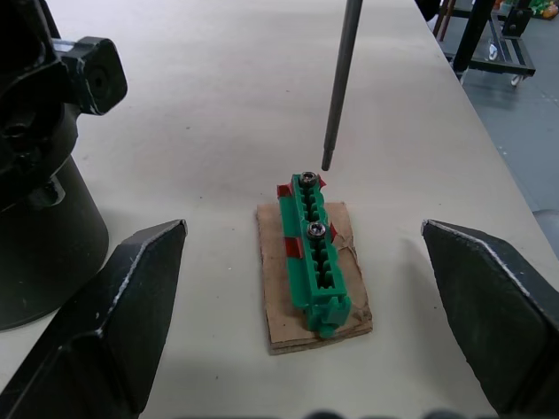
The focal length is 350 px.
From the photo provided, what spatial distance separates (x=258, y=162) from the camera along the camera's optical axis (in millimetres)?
141

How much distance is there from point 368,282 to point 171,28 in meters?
0.23

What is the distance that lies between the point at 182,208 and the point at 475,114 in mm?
148

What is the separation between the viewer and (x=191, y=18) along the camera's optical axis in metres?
0.26

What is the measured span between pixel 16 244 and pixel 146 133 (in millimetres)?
87

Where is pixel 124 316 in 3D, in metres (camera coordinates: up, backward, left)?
(-0.019, -0.061, 0.027)

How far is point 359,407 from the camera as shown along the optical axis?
0.08m

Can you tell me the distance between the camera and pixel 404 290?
0.10 m

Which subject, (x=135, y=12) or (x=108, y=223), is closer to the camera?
(x=108, y=223)

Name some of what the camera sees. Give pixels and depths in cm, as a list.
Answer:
- small green-and-brown block (313, 255): 9.2 cm

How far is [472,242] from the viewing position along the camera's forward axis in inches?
3.12

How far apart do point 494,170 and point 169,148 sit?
0.436ft

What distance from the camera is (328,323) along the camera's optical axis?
0.09 meters

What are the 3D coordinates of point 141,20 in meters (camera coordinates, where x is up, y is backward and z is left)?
(0.138, -0.254, 0.101)

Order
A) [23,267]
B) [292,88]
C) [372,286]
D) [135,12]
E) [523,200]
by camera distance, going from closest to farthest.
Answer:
[23,267] < [372,286] < [523,200] < [292,88] < [135,12]

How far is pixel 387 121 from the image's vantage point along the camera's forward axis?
0.543 feet

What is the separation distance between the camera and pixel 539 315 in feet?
0.19

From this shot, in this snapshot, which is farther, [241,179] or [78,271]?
[241,179]
